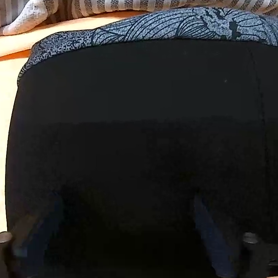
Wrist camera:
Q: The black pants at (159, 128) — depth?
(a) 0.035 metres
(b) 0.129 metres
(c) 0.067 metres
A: b
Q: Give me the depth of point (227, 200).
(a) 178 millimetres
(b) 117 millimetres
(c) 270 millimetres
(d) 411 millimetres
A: b
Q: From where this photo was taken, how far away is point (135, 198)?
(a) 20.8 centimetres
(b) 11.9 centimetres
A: b
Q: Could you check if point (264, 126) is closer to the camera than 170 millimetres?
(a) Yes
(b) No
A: a
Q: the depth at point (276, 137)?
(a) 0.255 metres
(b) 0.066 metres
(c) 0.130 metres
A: c
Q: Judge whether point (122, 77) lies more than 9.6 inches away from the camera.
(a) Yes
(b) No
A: b
